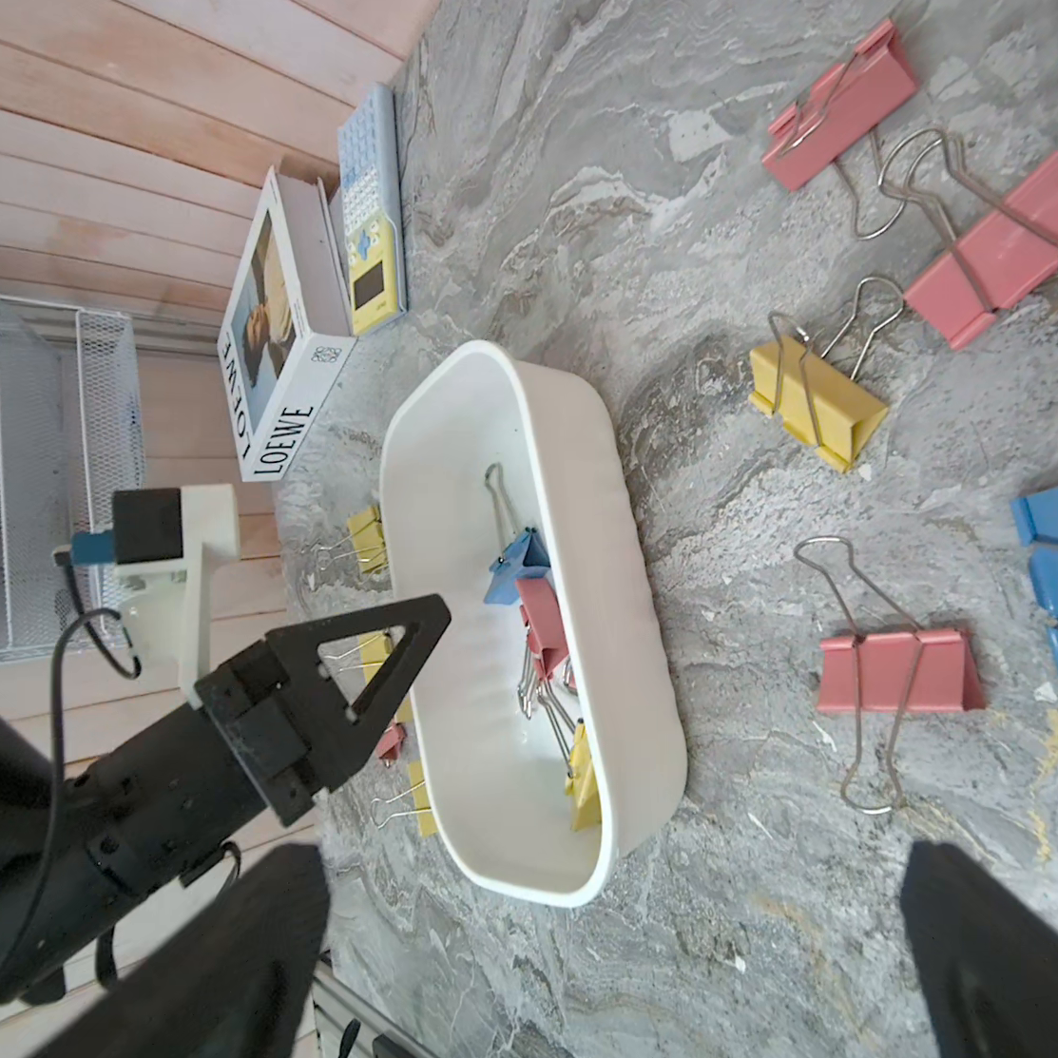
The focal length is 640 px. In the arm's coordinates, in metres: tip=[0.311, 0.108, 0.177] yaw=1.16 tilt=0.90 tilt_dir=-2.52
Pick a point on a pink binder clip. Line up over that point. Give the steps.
Pink binder clip: at (913, 669)
Spot straight below the gripper: (999, 662)
Offset right in the picture ≈ -0.022 m
Offset up in the picture ≈ -0.004 m
Picture right, in the arm's axes = (cos(yaw), sin(yaw)) = (cos(1.16), sin(1.16)) = (0.399, 0.917)
Picture up, in the arm's axes = (-sin(yaw), cos(yaw)) = (-0.917, 0.399)
Move = offset right * picture right + offset up * picture up = -0.022 * (0.399, 0.917) + (-0.004) * (-0.917, 0.399) = (-0.005, -0.022) m
Goal = tip + move = (0.311, 0.108) + (-0.005, -0.022) = (0.306, 0.086) m
Length of the move = sqrt((-0.005)^2 + (-0.022)^2) = 0.023 m
Lined up before moving (within 0.02 m)? 0.023 >= 0.02, so no
